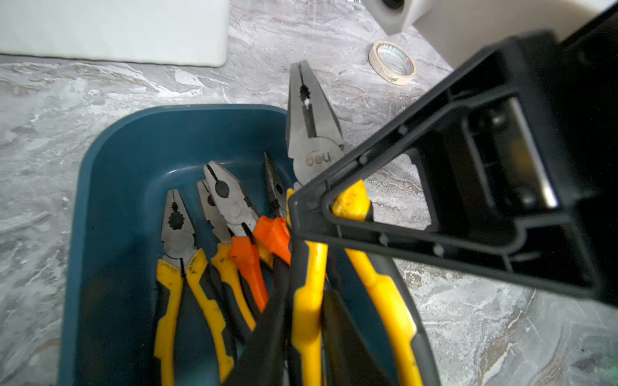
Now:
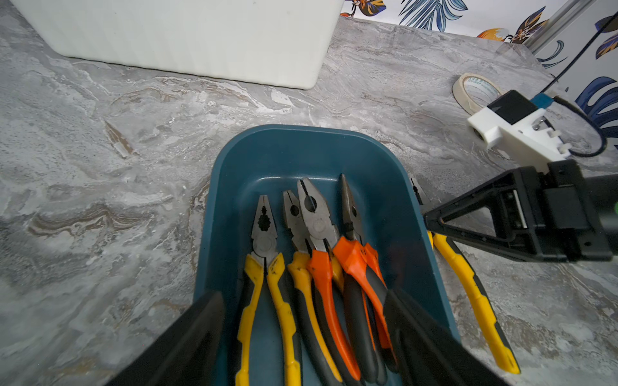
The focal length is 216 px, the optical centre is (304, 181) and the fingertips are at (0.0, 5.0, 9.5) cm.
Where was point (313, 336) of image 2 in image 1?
[244, 325]
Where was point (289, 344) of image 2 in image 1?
[219, 339]
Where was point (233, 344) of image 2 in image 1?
[151, 363]
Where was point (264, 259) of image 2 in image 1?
[180, 260]
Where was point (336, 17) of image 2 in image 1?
out of view
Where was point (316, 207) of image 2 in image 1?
[229, 191]
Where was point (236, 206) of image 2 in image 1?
[141, 209]
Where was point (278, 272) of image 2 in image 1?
[198, 270]
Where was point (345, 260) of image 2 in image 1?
[265, 240]
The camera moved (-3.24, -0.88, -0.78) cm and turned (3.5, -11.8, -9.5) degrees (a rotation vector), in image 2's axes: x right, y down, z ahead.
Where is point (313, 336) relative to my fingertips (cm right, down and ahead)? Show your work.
In image 1: (244, 325)
Lens distortion: small
Without the rotation = (244, 325) rotated by (-3.5, 11.8, 9.5) degrees = (265, 329)
Parallax in x = 265 − 313 = -48 px
Pixels from centre = 265 − 304 = -39 px
Depth = (focal length × move right − pixels from centre × move ahead) ÷ parallax = (216 × (-3.24) − (-39) × (-0.78)) ÷ (-48) = (-699.84 − 30.42) ÷ (-48) = -730.26 ÷ (-48) = 15.2 cm
Right of the camera ≈ 0.6 cm
Down from the camera ≈ 10.2 cm
From the fingertips = (right, down, depth) − fingertips = (0.6, 10.2, 15.2) − (0.0, 5.0, 9.5) = (0.6, 5.2, 5.7) cm
Between the fingers? no
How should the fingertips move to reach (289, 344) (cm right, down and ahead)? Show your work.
In image 1: (219, 339)
Lens distortion: small
Without the rotation = (219, 339) rotated by (-3.5, 11.8, 9.5) degrees = (240, 336)
Parallax in x = 240 − 289 = -49 px
Pixels from centre = 240 − 304 = -64 px
Depth = (focal length × move right − pixels from centre × move ahead) ÷ parallax = (216 × (-3.24) − (-64) × (-0.78)) ÷ (-49) = (-699.84 − 49.92) ÷ (-49) = -749.76 ÷ (-49) = 15.3 cm
Right of the camera ≈ -1.0 cm
Down from the camera ≈ 10.8 cm
From the fingertips = (right, down, depth) − fingertips = (-1.0, 10.8, 15.3) − (0.0, 5.0, 9.5) = (-1.0, 5.8, 5.8) cm
Between the fingers? no
